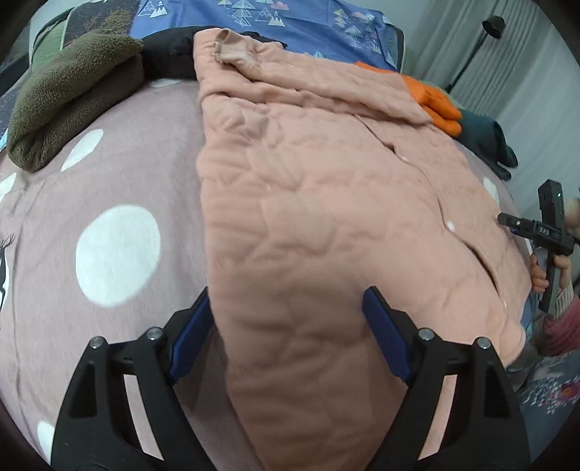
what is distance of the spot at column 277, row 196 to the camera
roughly 14.1 cm

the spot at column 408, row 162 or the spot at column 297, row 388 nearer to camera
the spot at column 297, row 388

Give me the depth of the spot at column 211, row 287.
roughly 9.8 cm

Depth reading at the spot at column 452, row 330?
roughly 11.3 cm

